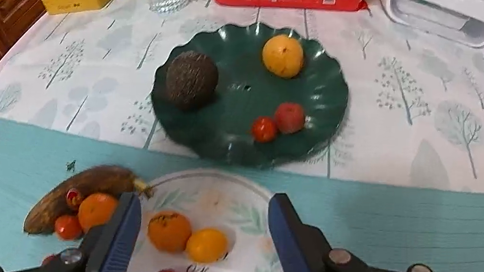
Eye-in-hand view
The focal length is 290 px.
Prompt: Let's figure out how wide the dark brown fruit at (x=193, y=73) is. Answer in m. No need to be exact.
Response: 0.06

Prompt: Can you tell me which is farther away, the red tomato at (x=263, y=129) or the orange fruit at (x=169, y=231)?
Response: red tomato

